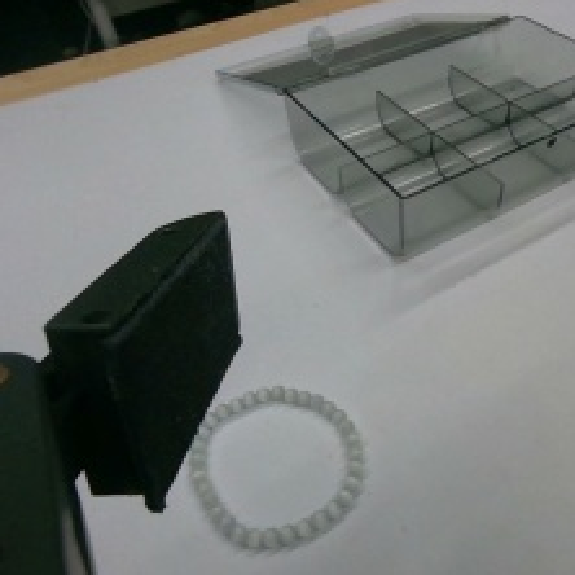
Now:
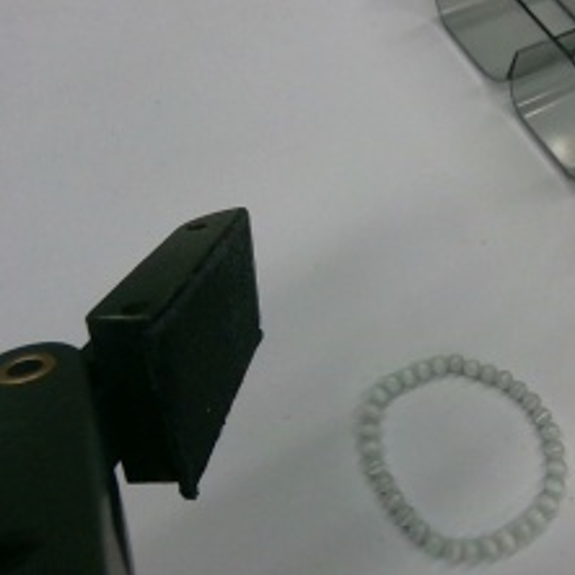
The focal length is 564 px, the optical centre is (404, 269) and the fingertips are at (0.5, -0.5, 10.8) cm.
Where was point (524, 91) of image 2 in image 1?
[354, 198]
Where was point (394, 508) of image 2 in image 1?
[211, 509]
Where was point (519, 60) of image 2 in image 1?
[343, 175]
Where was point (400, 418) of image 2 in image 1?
[226, 438]
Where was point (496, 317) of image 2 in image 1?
[317, 357]
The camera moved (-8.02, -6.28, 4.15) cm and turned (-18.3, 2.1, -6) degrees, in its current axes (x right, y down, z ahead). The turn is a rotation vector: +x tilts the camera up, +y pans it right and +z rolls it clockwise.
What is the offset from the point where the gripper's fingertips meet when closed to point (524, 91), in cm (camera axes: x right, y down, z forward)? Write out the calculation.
In image 1: (354, 198)
Lens distortion: small
Corrected for the turn = (354, 198) rotated by (18.3, -2.1, 6) degrees = (346, -7)
Parallax in x = 346 - 524 = -178 px
Pixels from centre = 346 - 404 = -58 px
Depth = (focal length * move right - pixels from centre * move ahead) / parallax = (564 * (-8.02) - (-58) * 4.15) / (-178) = (-4523.28 - (-240.7)) / (-178) = -4282.58 / (-178) = 24.1 cm
Right of the camera = (x - centre x) * depth / focal length = (524 - 404) * 24.1 / 564 = 5.1 cm
Down from the camera = (y - centre y) * depth / focal length = (91 - 269) * 24.1 / 564 = -7.6 cm
Offset = (right, down, depth) - fingertips = (5.1, -7.6, 24.1) - (0.5, -0.5, 10.8) = (4.6, -7.1, 13.3) cm
Would closing now pinch that exact spot? no
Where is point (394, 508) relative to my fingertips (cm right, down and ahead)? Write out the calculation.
In image 1: (211, 509)
Lens distortion: small
Corrected for the turn = (211, 509) rotated by (18.3, -2.1, 6) degrees = (189, 297)
Parallax in y = 297 - 508 = -211 px
Pixels from centre = 297 - 269 = 28 px
Depth = (focal length * move down - pixels from centre * move ahead) / parallax = (564 * (-6.28) - 28 * 4.15) / (-211) = (-3541.92 - 116.2) / (-211) = -3658.12 / (-211) = 17.3 cm
Right of the camera = (x - centre x) * depth / focal length = (394 - 404) * 17.3 / 564 = -0.3 cm
Down from the camera = (y - centre y) * depth / focal length = (508 - 269) * 17.3 / 564 = 7.3 cm
Offset = (right, down, depth) - fingertips = (-0.3, 7.3, 17.3) - (0.5, -0.5, 10.8) = (-0.8, 7.8, 6.5) cm
Would closing now pinch that exact spot? no
